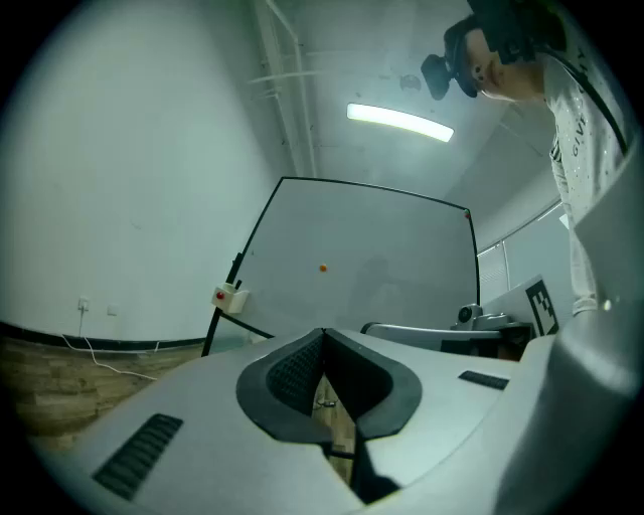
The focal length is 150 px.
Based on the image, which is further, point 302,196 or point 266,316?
point 302,196

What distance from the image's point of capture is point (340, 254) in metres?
0.729

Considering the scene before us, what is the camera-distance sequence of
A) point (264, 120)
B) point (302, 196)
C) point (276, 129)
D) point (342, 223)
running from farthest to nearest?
point (276, 129) → point (264, 120) → point (302, 196) → point (342, 223)

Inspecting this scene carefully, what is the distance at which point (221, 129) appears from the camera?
4.119 ft

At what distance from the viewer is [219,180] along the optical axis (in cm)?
154.0

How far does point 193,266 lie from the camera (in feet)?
4.902

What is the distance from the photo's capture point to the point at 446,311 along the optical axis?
571 mm

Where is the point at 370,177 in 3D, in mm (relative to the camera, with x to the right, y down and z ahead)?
(1016, -1669, 2924)

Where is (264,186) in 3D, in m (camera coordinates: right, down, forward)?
(-1.038, -1.238, 2.458)

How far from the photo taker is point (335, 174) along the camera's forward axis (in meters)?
3.112

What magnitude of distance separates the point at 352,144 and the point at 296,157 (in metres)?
1.116

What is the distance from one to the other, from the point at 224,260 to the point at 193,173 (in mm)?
1241

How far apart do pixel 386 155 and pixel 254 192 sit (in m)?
2.455

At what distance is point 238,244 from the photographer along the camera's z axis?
2251 millimetres

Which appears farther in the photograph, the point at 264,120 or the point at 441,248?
the point at 264,120

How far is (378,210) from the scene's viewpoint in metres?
0.799

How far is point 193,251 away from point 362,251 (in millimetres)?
1856

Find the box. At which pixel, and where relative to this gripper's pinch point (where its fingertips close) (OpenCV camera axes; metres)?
(228,295), offset (-0.424, 0.120, 0.491)
